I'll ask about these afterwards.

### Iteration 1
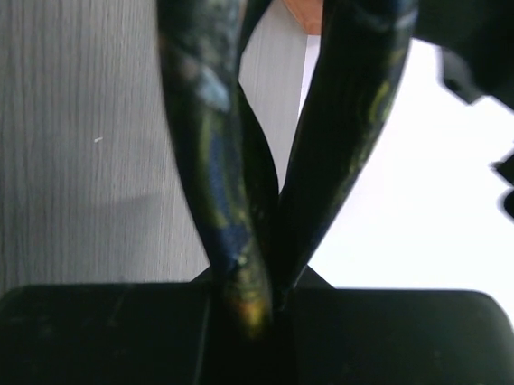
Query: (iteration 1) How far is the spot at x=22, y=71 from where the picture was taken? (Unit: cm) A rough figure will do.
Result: about 9 cm

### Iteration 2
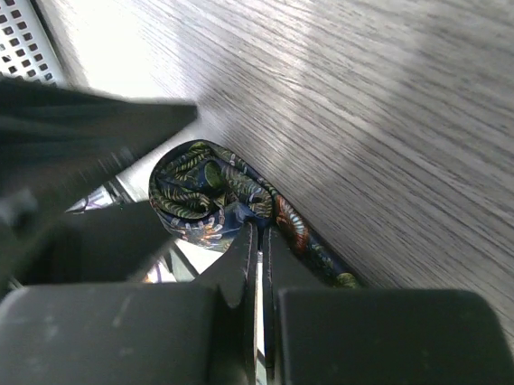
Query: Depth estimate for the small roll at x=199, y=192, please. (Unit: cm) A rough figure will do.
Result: about 15 cm
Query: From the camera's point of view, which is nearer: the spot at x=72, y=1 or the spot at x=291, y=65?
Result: the spot at x=291, y=65
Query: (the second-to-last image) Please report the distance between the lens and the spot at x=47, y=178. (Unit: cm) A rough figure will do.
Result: about 10 cm
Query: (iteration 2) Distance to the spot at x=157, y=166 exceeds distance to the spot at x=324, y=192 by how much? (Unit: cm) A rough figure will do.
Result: about 4 cm
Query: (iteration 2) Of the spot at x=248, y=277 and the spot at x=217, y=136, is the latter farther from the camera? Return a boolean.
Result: true
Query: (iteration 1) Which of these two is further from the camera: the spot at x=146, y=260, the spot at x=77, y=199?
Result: the spot at x=146, y=260
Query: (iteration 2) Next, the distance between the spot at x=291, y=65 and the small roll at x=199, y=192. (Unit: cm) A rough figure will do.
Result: about 7 cm
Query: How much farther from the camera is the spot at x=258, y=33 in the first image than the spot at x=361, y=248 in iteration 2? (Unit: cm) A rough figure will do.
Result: 17 cm
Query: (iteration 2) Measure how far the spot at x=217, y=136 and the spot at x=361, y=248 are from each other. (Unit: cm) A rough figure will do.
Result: about 8 cm
